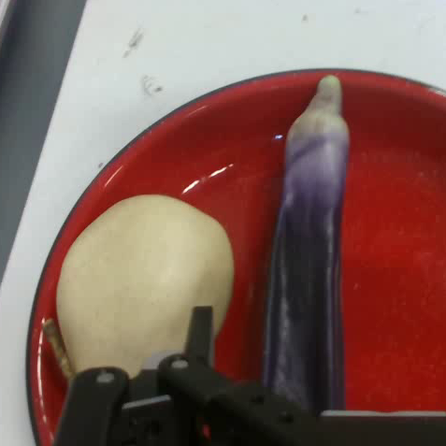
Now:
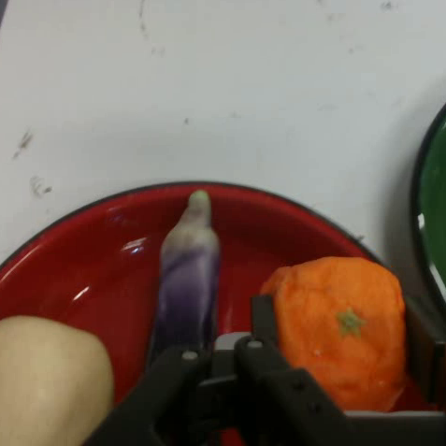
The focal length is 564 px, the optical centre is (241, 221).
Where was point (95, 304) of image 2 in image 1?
[210, 200]
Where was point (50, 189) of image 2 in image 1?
[161, 88]
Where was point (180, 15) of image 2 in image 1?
out of view
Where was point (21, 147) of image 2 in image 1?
[131, 46]
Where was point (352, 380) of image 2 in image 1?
out of view
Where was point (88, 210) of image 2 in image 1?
[209, 97]
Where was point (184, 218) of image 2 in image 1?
[313, 104]
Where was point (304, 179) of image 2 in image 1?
[437, 76]
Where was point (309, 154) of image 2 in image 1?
[444, 51]
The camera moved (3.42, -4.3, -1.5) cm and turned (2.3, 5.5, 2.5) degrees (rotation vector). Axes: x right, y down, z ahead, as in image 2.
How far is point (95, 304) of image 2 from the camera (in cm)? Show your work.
Same point in image 1: (210, 200)
Lens distortion: small
With the camera's turn undone = (210, 200) rotated by (-2.3, -5.5, -2.5) degrees = (155, 225)
Shift in y = 225 - 304 = -79 px
Pixels from centre = 225 - 221 = 4 px
Depth = (focal length · move down - pixels from centre · move ahead) / shift = (564 · (-4.3) - 4 · (-1.5)) / (-79) = (-2425.2 - (-6)) / (-79) = -2419.2 / (-79) = 30.6 cm
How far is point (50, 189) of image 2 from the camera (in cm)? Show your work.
Same point in image 1: (161, 88)
Lens distortion: small
With the camera's turn undone = (161, 88) rotated by (-2.3, -5.5, -2.5) degrees = (100, 114)
Shift in y = 114 - 189 = -75 px
Pixels from centre = 114 - 221 = -107 px
Depth = (focal length · move down - pixels from centre · move ahead) / shift = (564 · (-4.3) - (-107) · (-1.5)) / (-75) = (-2425.2 - 160.5) / (-75) = -2585.7 / (-75) = 34.5 cm
